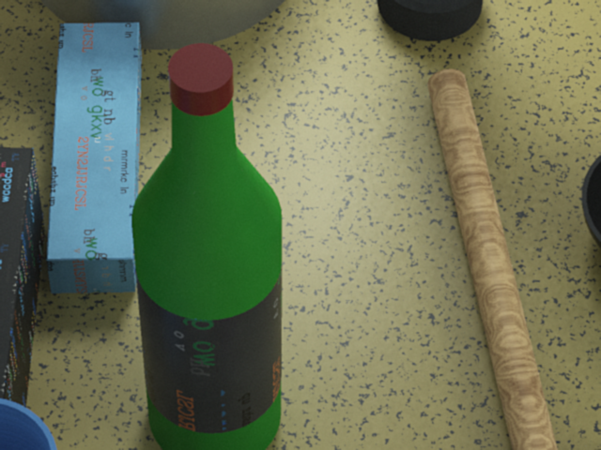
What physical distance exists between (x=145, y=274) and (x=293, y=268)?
22.1 centimetres

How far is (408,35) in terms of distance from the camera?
140.0 cm

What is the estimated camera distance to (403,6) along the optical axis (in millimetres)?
1381

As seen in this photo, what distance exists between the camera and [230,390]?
1.145 m

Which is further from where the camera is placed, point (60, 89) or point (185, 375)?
point (60, 89)

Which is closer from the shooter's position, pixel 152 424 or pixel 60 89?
pixel 152 424

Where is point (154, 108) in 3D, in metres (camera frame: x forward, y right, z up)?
(1.368, -0.093, 0.074)

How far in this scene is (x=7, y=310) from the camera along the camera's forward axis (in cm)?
117.4

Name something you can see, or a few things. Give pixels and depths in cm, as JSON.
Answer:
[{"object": "box", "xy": [95, 158], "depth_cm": 129.8}]

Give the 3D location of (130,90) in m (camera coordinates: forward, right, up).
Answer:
(1.331, -0.105, 0.083)

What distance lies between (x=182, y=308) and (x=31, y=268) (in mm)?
188

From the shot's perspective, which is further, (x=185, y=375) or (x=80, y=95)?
(x=80, y=95)

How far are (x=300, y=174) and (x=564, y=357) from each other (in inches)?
8.07

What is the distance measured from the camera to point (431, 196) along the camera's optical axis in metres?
1.328

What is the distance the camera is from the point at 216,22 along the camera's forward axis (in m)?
1.388

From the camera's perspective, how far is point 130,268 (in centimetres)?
126.2

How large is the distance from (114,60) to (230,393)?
0.943 feet

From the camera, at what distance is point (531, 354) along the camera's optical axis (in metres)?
1.232
